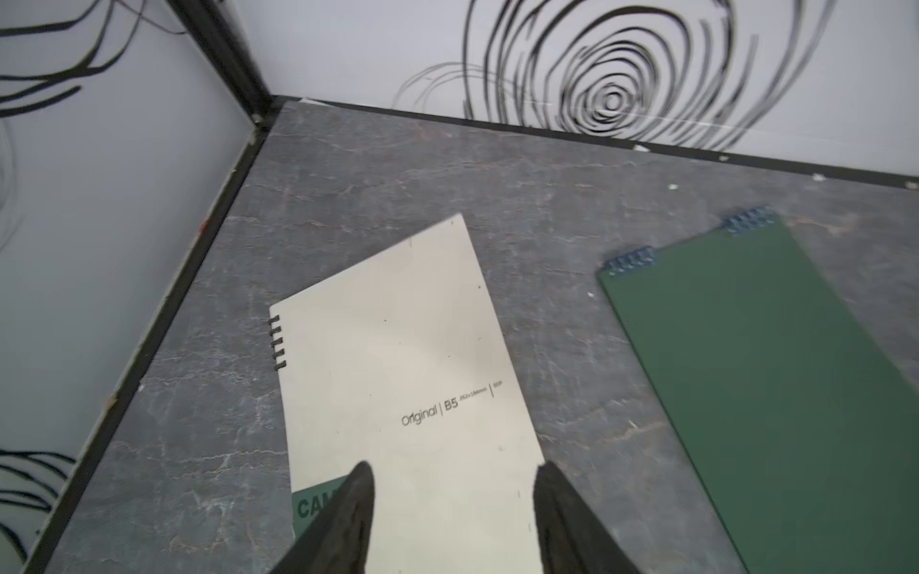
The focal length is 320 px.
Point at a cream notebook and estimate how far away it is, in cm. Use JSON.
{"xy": [400, 389], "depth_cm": 26.4}
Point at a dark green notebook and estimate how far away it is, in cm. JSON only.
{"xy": [792, 407], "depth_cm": 25.1}
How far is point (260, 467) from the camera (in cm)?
25.3
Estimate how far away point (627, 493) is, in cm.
23.6
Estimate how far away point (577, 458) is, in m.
0.246
